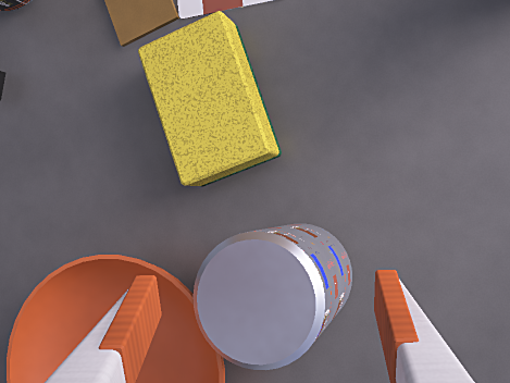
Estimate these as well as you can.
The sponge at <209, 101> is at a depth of 376 mm.
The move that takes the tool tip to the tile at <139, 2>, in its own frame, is 114 mm to the left, 54 mm up and 324 mm forward.
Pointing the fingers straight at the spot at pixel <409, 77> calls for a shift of 86 mm to the right and 9 mm up.
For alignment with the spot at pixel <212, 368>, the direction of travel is left.
